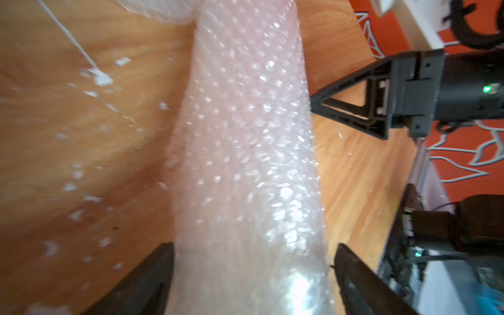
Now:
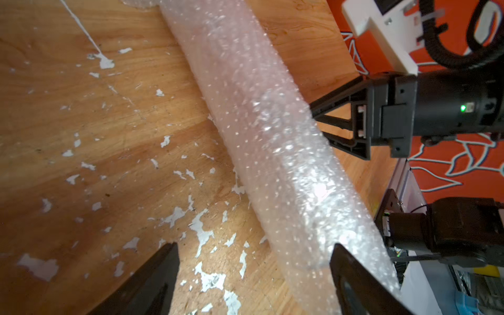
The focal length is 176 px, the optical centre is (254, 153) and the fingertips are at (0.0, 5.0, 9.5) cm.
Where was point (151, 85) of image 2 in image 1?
[153, 98]
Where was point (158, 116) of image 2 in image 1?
[164, 133]
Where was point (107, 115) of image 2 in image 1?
[108, 139]
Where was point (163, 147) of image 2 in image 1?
[171, 167]
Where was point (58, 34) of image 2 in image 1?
[46, 51]
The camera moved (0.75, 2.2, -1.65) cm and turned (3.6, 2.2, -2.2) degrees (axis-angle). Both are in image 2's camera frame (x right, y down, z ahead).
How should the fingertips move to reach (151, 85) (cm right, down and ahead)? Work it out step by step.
Match in image 1: (153, 98)
Lens distortion: small
With the camera's turn undone = (153, 98) rotated by (-3.6, -2.2, 2.2) degrees = (148, 105)
Disparity in y = 105 − 85 = 20 px
Pixels from centre = 105 − 153 = -48 px
Depth = (focal length × move down − pixels from centre × move ahead) / disparity = (176 × 2.2 − (-48) × (-1.65)) / 20 = (387.2 − 79.2) / 20 = 308 / 20 = 15.4 cm
Right of the camera ≈ -9.1 cm
Down from the camera ≈ -5.6 cm
Offset = (right, down, depth) − fingertips = (-9.1, -5.6, 15.4) − (0.0, 5.0, 9.5) = (-9.1, -10.6, 5.9) cm
Is that point where the fingertips would close? no
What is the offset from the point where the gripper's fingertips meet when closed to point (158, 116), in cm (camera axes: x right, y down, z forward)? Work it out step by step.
Match in image 1: (164, 133)
Lens distortion: small
With the camera's turn undone = (164, 133) rotated by (-3.6, -2.2, 2.2) degrees = (157, 140)
Disparity in y = 140 − 116 = 24 px
Pixels from centre = 140 − 153 = -13 px
Depth = (focal length × move down − pixels from centre × move ahead) / disparity = (176 × 2.2 − (-13) × (-1.65)) / 24 = (387.2 − 21.45) / 24 = 365.75 / 24 = 15.2 cm
Right of the camera ≈ -8.2 cm
Down from the camera ≈ -3.0 cm
Offset = (right, down, depth) − fingertips = (-8.2, -3.0, 15.2) − (0.0, 5.0, 9.5) = (-8.2, -8.0, 5.7) cm
Is that point where the fingertips would close? no
